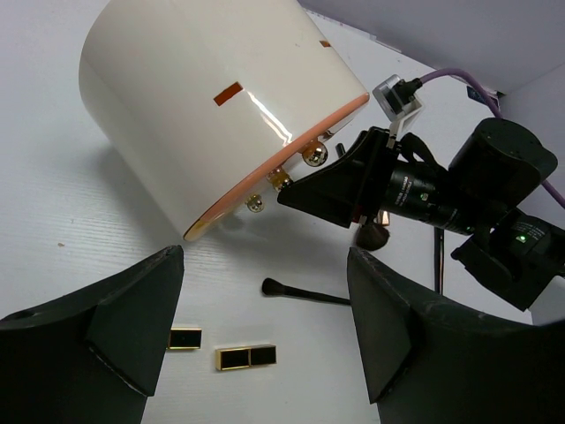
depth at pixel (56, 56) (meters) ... 0.440
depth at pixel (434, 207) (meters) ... 0.343
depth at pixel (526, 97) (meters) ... 0.841
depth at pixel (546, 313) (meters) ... 0.697
